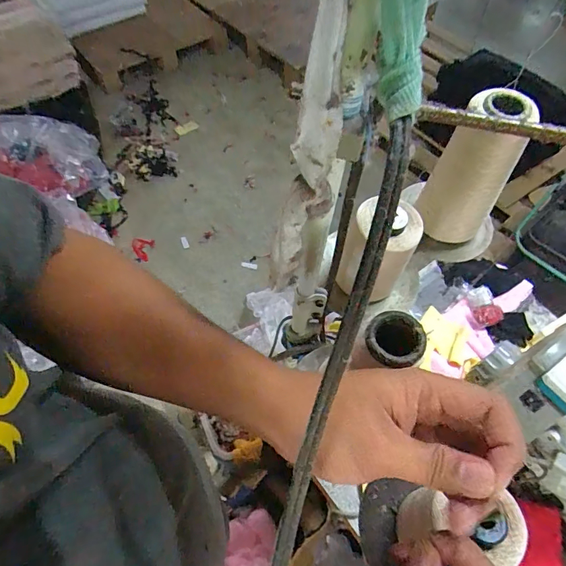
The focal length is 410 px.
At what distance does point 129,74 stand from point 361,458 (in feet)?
7.30

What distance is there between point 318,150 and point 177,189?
174.6 cm

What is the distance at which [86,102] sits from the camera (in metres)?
1.81

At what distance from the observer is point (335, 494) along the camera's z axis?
60.6 centimetres

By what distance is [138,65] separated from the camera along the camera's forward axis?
2030 mm

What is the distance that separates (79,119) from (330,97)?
200.6cm

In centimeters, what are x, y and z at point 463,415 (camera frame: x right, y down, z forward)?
(9.6, 7.0, 21.9)

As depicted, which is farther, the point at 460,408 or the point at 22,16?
the point at 22,16

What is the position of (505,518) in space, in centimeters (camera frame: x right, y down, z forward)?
(15.2, 16.1, 28.2)

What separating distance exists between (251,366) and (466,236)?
346 mm

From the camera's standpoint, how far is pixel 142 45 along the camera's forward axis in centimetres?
219.4

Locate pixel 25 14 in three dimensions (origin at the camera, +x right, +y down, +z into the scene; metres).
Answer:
(-1.018, -1.060, 1.634)

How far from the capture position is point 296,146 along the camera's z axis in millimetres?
211

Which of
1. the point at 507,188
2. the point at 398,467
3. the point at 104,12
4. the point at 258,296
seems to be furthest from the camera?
the point at 104,12

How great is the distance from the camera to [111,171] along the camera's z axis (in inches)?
70.43

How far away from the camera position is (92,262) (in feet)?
0.99

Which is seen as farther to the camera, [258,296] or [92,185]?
[92,185]

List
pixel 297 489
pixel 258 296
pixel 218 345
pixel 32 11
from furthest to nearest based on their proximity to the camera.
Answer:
pixel 32 11, pixel 258 296, pixel 218 345, pixel 297 489

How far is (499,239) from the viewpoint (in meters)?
1.20

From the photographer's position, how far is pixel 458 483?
209 mm

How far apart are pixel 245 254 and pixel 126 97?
1.02m

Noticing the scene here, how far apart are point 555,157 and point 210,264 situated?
1543 millimetres
